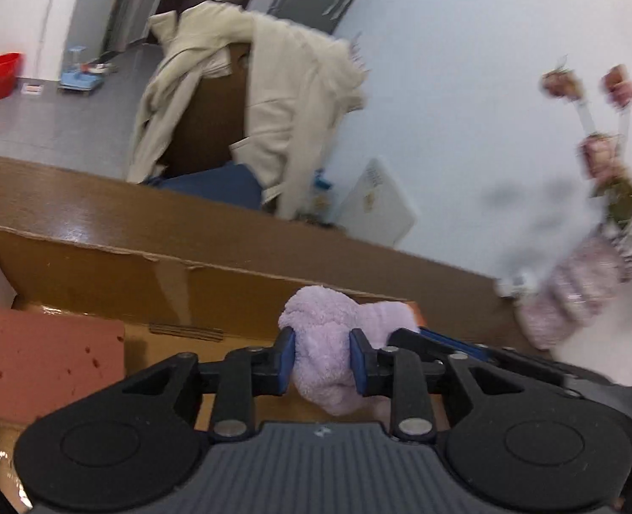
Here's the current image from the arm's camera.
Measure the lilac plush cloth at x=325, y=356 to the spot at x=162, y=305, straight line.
Approx. 0.123 meters
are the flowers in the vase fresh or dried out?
dried out, wilted
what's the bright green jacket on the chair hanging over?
jacket is cream, not green; it's over the chair back
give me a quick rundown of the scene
A black two-finger gripper is holding a fluffy pale pink-lilac cloth over an open cardboard box on a brown table. A reddish flat item with dark spots is in the box at left, and a vase of flowers is at right. Behind the table, a cream jacket hangs over a chair by a pale wall.
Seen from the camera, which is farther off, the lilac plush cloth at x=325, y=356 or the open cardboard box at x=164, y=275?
The open cardboard box
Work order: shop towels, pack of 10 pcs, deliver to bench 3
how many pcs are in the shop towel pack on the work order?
The pack has 10 pcs.
